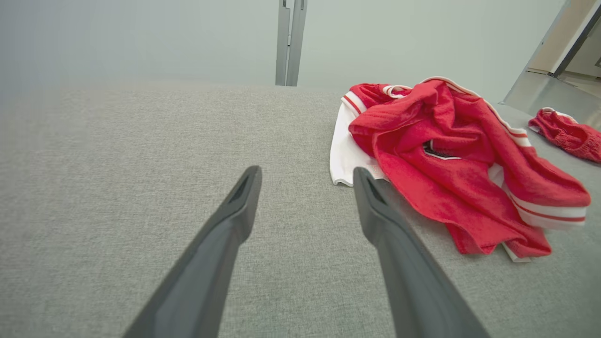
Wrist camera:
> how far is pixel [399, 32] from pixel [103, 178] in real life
84.7 centimetres.
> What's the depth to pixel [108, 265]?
15.6 centimetres.
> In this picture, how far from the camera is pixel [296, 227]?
19.7 centimetres.
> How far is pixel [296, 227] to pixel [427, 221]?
12.7 centimetres.
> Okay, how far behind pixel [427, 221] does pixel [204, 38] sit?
43.2 centimetres.
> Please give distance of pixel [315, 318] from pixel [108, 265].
15.0 centimetres.
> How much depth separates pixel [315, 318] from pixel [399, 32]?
57.7 centimetres.
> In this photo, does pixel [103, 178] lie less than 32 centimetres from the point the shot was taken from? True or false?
True.
